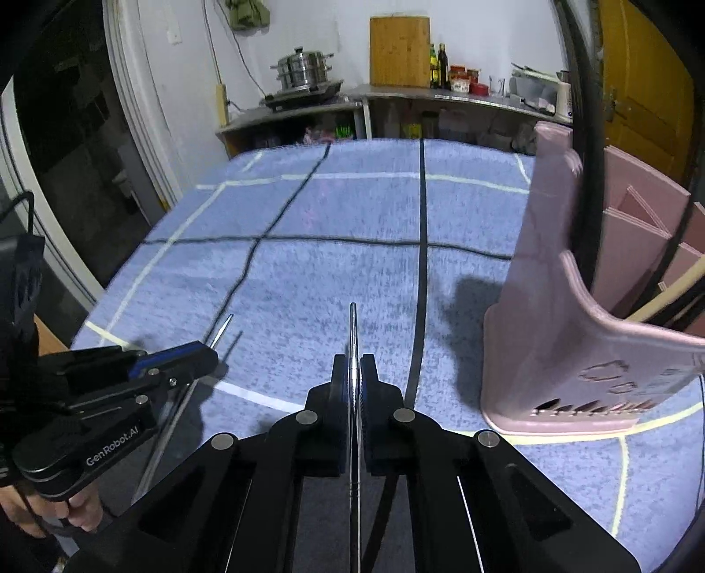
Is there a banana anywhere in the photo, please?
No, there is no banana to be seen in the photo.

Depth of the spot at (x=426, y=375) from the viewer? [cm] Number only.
16.0

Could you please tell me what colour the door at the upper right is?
The door at the upper right is a yellowish-orange colour.

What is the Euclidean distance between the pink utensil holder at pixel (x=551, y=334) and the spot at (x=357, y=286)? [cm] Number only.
15.5

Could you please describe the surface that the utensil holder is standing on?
It is standing on a blue patterned surface crossed by dark and pale lines.

